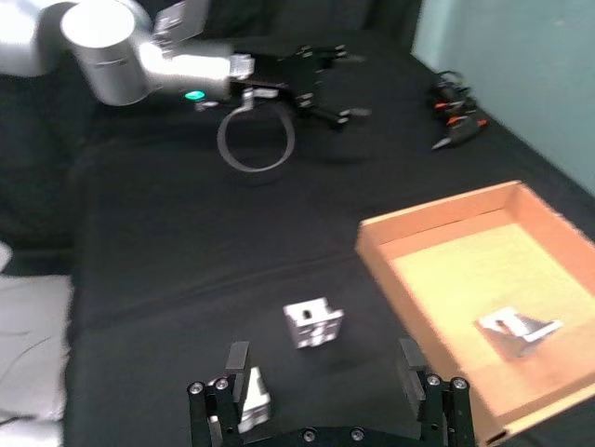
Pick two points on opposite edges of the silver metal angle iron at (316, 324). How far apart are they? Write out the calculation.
Actual span: about 4.0 cm
Edge pixels: (311, 300), (321, 345)
Span in the image = sqrt((321 - 311)^2 + (345 - 300)^2) = 46 px
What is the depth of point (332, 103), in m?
0.583
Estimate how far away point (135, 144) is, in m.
0.481
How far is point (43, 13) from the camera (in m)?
0.324
